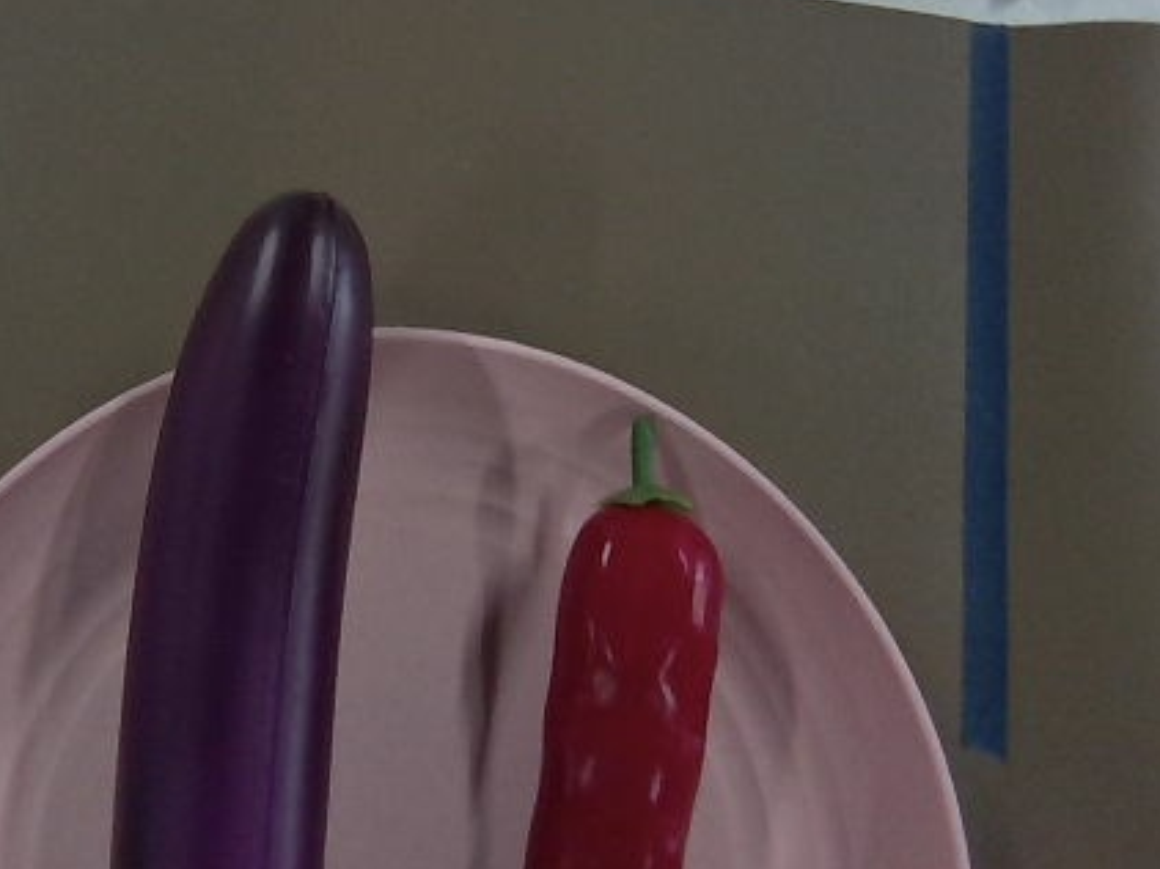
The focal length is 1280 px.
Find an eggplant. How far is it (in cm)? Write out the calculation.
Pixel: (229, 666)
Edges: (138, 559), (341, 579)
Size in the image = √((341 − 138)² + (579 − 559)²) = 204 px
True size ≈ 3.9 cm
Depth = focal length × true size ÷ size in the image = 1280 × 3.9 ÷ 204 = 24.5 cm
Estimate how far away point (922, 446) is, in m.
0.31
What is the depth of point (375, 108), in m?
0.34
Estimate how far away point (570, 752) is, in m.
0.26
